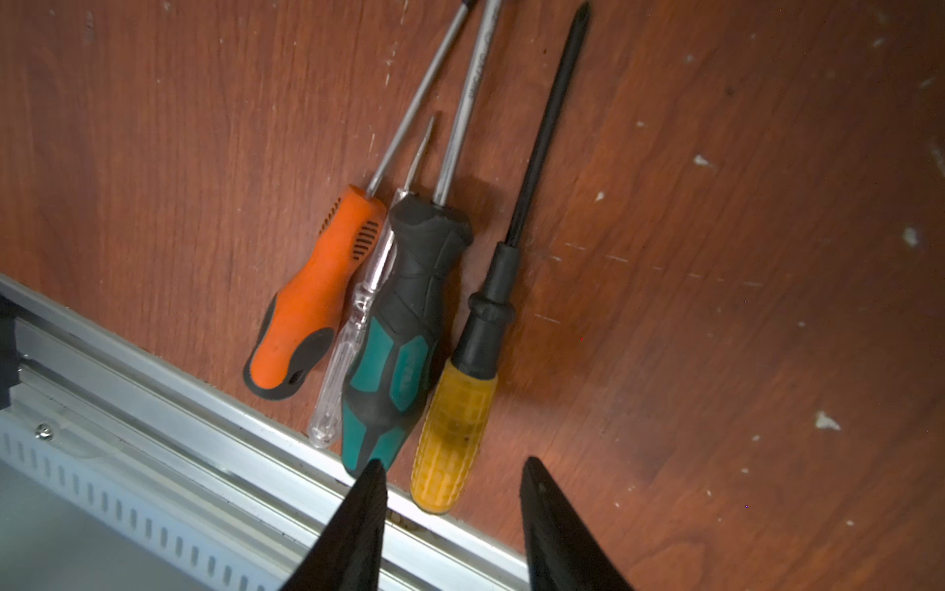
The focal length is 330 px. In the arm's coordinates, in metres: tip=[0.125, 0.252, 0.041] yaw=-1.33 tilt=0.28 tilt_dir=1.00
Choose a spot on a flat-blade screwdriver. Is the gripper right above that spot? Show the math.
Flat-blade screwdriver: pixel (303, 314)
Going straight down, the gripper lands at: (472, 436)
Error right in the image: about -0.061 m
Error up in the image: about 0.036 m
Image right, in the arm's axes = (cos(yaw), sin(yaw)) = (cos(-1.33), sin(-1.33)) = (0.238, -0.971)
Image up, in the arm's axes = (-sin(yaw), cos(yaw)) = (0.971, 0.238)
Move = error right * image right + error up * image up = -0.061 * (0.238, -0.971) + 0.036 * (0.971, 0.238) = (0.020, 0.068) m
New position = tip + move = (0.125, 0.252) + (0.020, 0.068) = (0.145, 0.320) m
Length of the move = sqrt(0.020^2 + 0.068^2) = 0.071 m
Lined up (within 0.02 m)? 0.071 >= 0.02, so no
